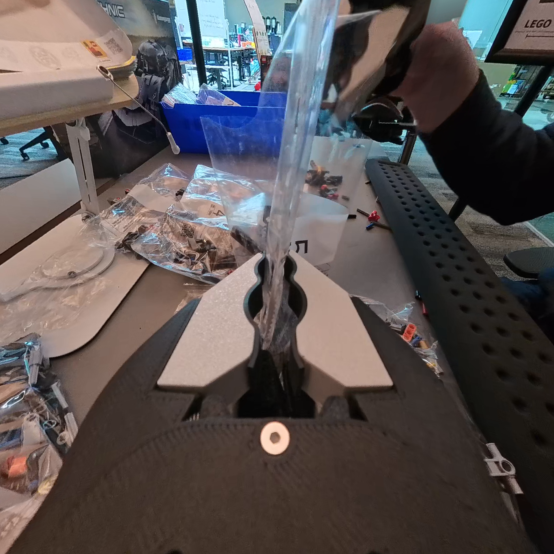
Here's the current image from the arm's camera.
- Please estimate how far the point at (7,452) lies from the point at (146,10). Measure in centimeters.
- 75.3 cm
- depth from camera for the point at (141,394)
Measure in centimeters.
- 6.1 cm from the camera.
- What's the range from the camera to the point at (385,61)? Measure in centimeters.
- Roughly 18.9 cm from the viewpoint.
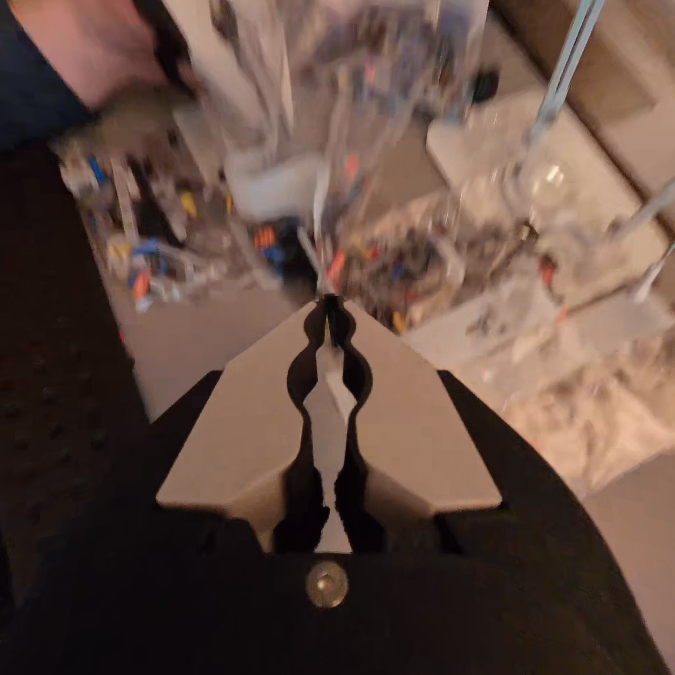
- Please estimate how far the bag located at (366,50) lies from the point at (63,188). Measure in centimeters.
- 31.4 cm
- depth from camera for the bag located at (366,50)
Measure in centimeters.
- 36.1 cm from the camera.
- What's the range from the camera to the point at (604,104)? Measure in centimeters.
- Roughly 40.6 cm from the viewpoint.
